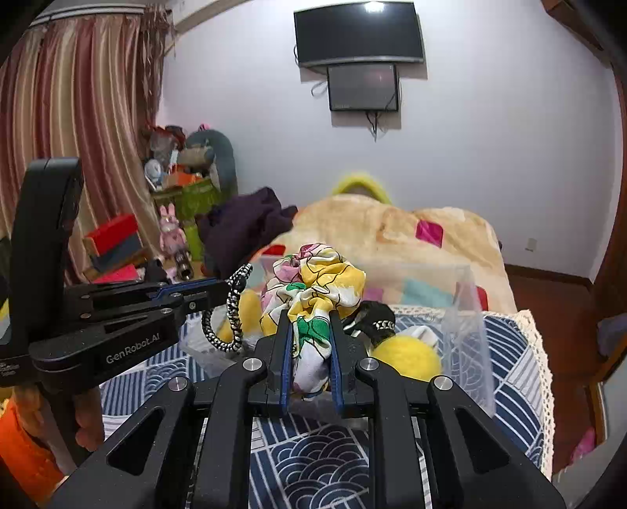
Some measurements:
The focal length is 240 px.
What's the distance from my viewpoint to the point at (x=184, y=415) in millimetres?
That's 54 mm.
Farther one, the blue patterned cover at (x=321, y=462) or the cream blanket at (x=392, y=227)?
It's the cream blanket.
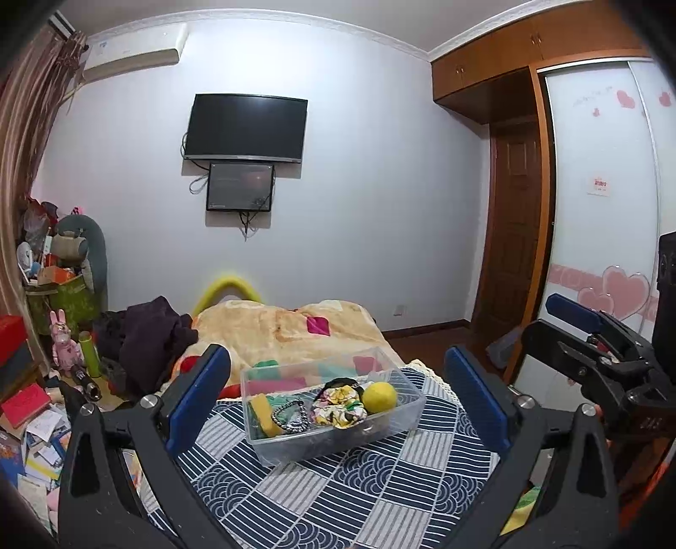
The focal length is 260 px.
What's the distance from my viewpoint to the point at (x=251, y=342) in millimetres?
That's 774 mm.
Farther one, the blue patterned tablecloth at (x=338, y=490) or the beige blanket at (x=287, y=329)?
It's the beige blanket.
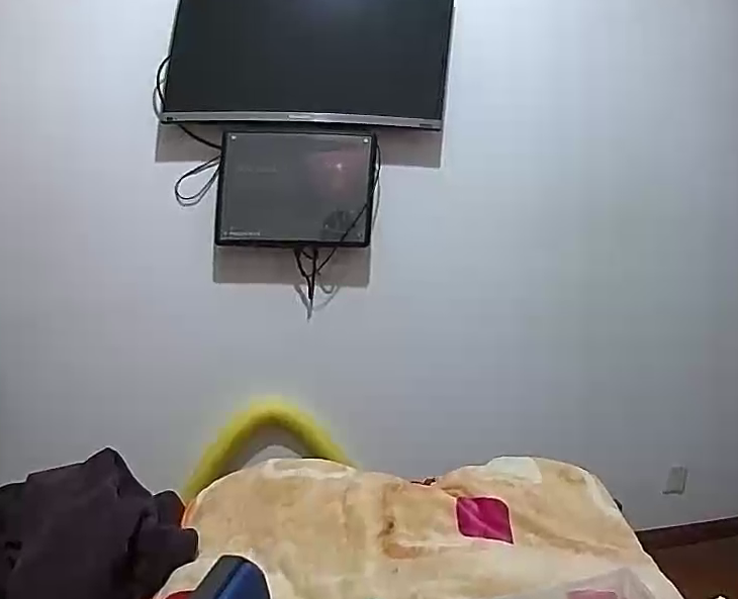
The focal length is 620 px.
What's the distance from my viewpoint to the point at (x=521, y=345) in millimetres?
That's 1691 mm.
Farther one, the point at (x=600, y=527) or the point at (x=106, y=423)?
It's the point at (x=106, y=423).
